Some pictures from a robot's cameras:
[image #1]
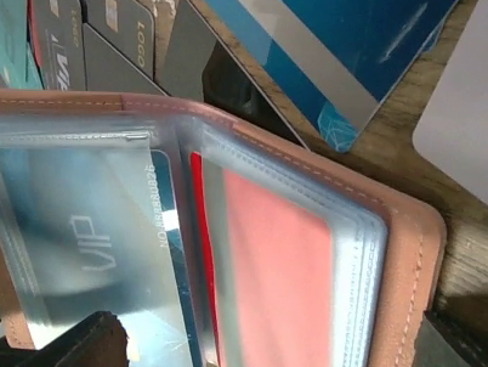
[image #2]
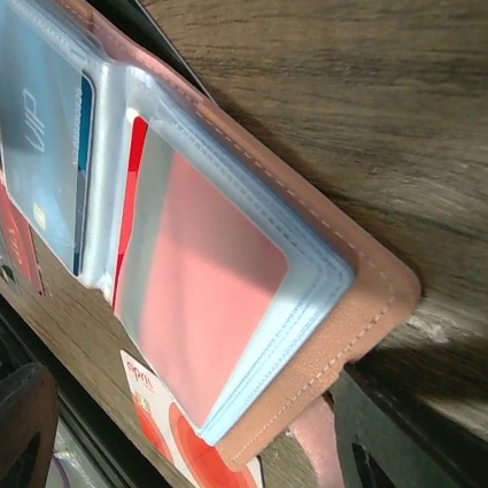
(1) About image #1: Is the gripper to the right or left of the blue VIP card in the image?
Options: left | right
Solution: right
